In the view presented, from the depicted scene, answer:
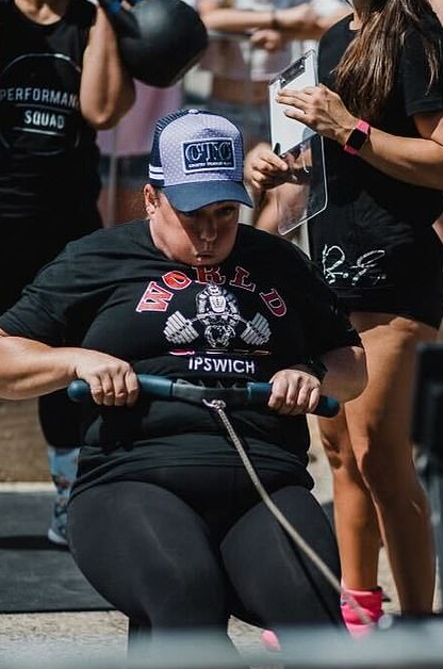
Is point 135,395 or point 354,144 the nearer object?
point 135,395

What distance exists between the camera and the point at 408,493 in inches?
299

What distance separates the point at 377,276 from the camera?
743cm

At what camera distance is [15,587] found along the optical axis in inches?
352

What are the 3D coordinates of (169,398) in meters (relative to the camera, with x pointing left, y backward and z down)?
(0.11, -6.06, 0.13)

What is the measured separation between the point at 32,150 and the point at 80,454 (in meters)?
2.52

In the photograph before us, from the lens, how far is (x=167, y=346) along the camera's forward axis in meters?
6.17

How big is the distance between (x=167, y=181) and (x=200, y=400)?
1.65ft

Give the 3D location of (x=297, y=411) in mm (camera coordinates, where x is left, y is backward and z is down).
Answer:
(-156, -6060, 159)

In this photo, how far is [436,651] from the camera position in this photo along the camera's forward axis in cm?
352

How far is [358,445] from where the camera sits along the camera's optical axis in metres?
7.62

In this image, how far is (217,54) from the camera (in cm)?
1234

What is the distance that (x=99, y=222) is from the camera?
9.07m

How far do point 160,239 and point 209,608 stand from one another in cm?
114

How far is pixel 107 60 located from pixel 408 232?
1.51 metres

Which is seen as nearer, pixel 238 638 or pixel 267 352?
pixel 267 352

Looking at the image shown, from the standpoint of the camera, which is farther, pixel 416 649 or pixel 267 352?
pixel 267 352

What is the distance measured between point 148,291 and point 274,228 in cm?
182

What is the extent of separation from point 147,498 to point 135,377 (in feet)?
0.84

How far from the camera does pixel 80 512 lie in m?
6.02

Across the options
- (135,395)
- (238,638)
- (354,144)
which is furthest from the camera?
(238,638)

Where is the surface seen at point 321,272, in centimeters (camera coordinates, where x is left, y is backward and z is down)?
(-25, -741, -16)

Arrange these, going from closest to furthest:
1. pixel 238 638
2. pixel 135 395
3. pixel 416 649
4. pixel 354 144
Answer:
pixel 416 649 < pixel 135 395 < pixel 354 144 < pixel 238 638
